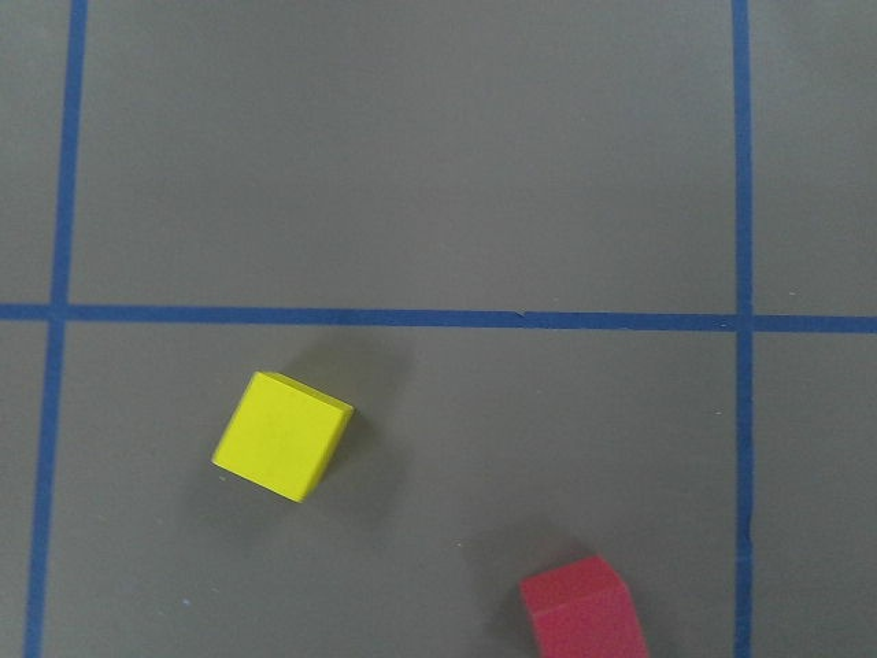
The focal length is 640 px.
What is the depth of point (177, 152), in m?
0.375
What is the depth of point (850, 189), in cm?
38.4
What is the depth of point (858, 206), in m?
0.384
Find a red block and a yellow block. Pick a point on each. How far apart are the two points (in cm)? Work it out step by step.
Red block: at (583, 618), depth: about 32.2 cm
Yellow block: at (281, 436), depth: about 31.7 cm
Offset across the image: about 17.8 cm
Depth offset = 32.2 - 31.7 = 0.5 cm
Straight-line distance = sqrt(offset across the image^2 + depth offset^2) = sqrt(17.8^2 + 0.5^2) = 17.8 cm
